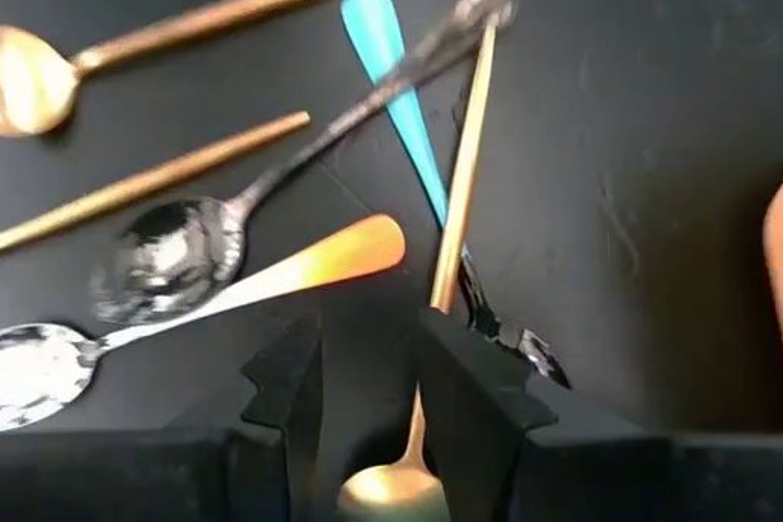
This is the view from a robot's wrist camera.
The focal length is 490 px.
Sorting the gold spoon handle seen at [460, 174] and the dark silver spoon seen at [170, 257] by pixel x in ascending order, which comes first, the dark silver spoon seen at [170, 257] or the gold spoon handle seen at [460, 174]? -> the dark silver spoon
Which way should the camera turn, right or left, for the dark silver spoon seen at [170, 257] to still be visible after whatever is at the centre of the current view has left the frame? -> left
